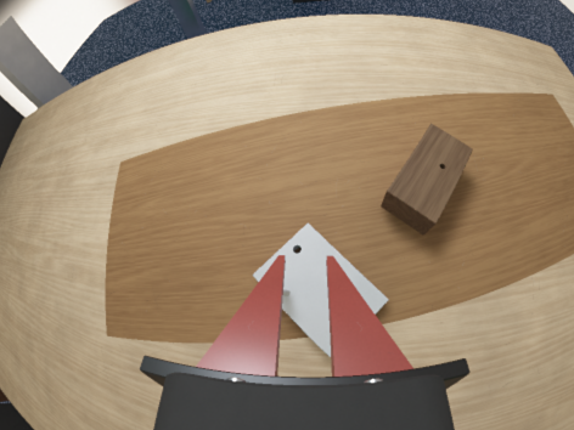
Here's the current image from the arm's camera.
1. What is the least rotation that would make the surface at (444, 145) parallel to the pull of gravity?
90°.
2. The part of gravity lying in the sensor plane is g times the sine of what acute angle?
22°.
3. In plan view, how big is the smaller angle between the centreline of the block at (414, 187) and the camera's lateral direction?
50°.
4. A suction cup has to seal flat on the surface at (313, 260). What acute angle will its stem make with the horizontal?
90°.
